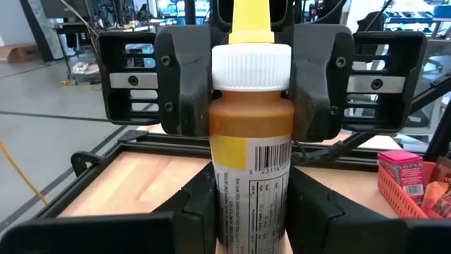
### Does a move to the right take the gripper away from the white cap at pixel column 220, row 70?
Yes

### In the image, should the amber bottle move up or down to reach the white cap at pixel column 220, row 70?
Up

